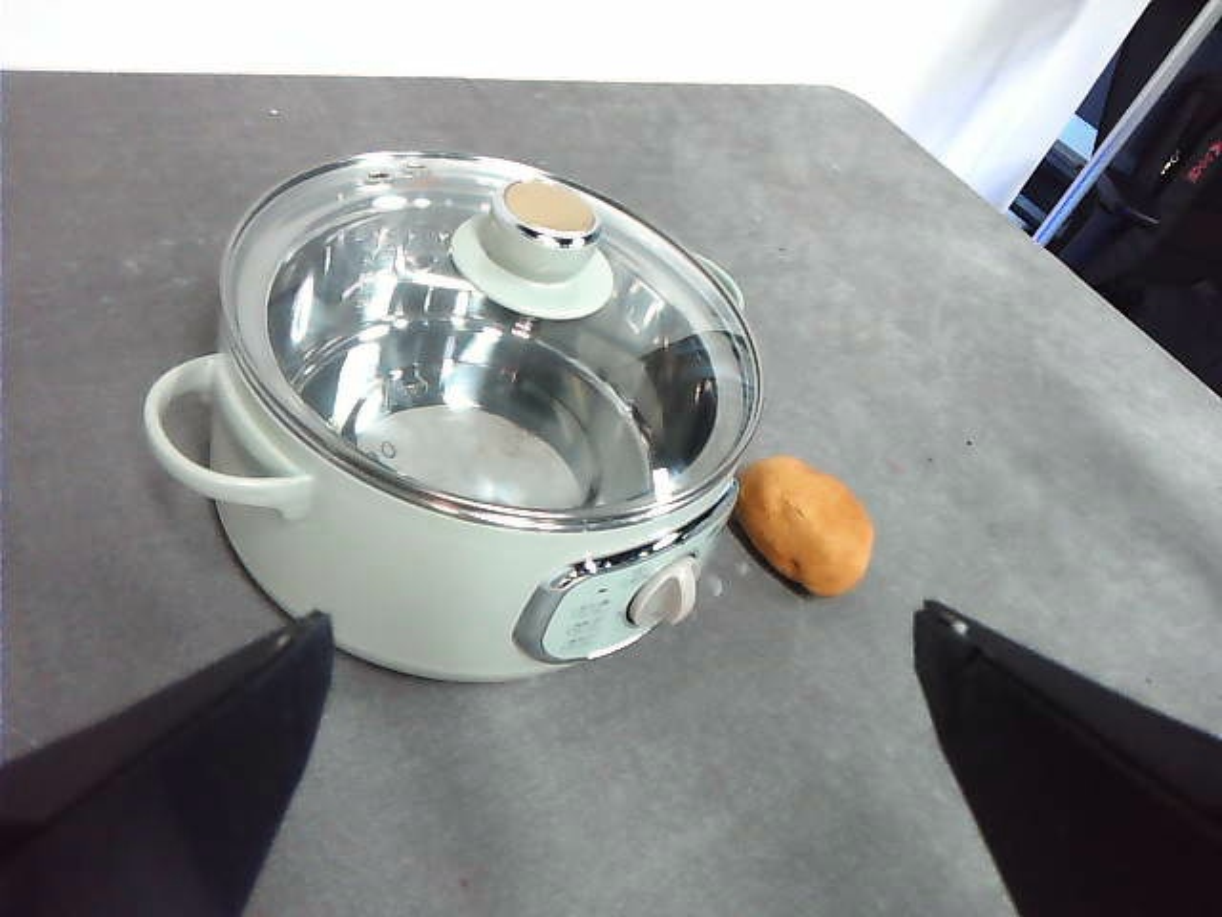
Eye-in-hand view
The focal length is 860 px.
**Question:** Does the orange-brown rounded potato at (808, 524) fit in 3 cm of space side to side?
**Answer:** no

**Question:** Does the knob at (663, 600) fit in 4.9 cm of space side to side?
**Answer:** yes

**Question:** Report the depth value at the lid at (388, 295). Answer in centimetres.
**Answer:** about 44.3 cm

